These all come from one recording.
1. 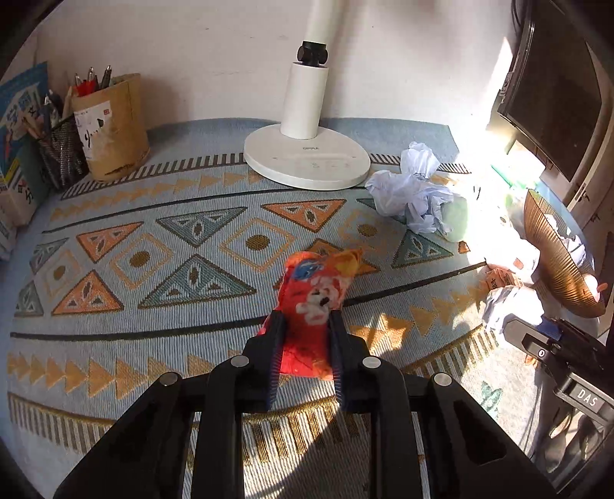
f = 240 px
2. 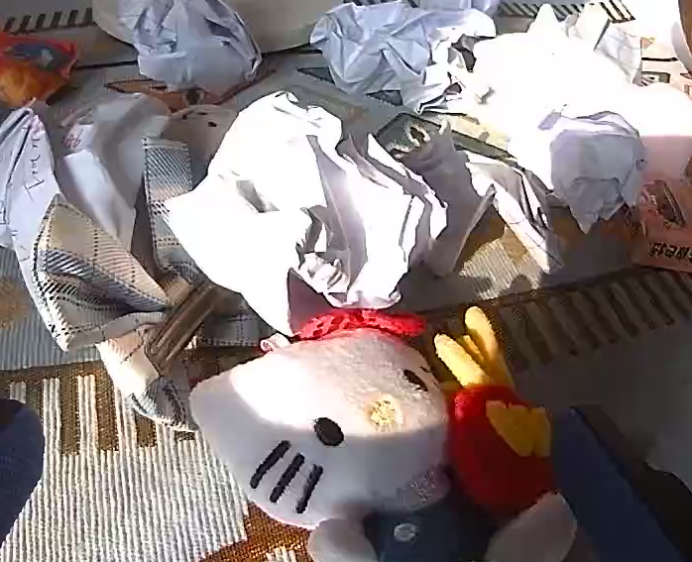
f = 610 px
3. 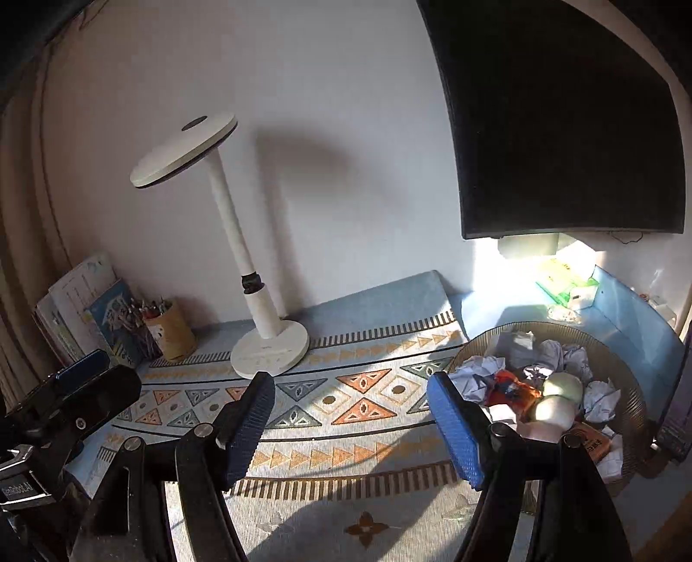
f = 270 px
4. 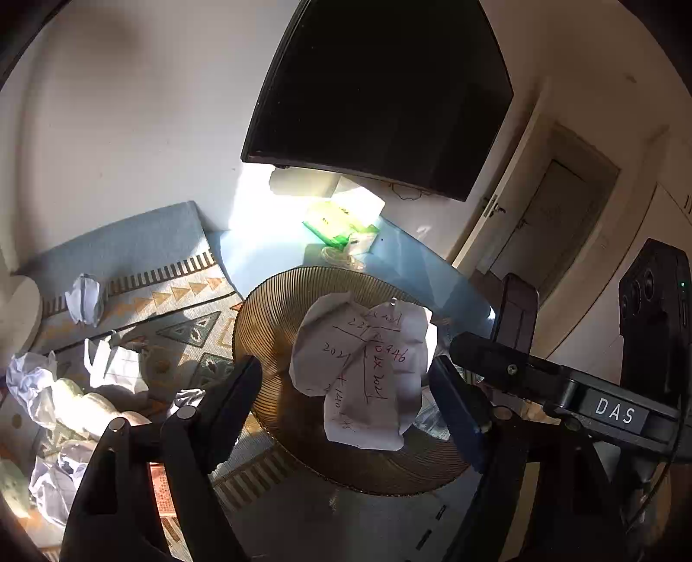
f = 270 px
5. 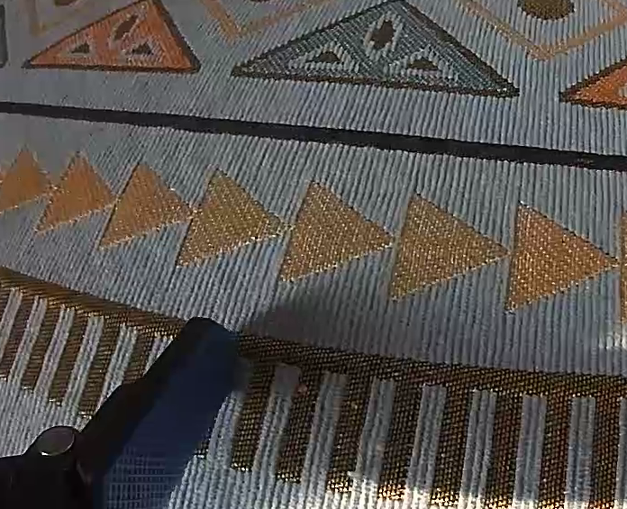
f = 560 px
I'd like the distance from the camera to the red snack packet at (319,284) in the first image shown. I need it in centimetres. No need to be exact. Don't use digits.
Thirteen centimetres
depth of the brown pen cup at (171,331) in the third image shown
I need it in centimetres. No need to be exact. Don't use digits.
Forty-seven centimetres
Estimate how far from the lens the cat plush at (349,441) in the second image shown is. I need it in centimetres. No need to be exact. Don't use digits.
Twelve centimetres
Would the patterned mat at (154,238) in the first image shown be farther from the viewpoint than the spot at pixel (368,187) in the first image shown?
No
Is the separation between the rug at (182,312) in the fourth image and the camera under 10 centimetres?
No
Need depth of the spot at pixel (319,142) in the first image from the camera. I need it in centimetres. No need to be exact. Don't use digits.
Twenty-eight centimetres
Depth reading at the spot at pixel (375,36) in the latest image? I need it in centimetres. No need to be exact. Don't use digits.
Sixteen centimetres
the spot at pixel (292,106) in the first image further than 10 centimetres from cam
Yes
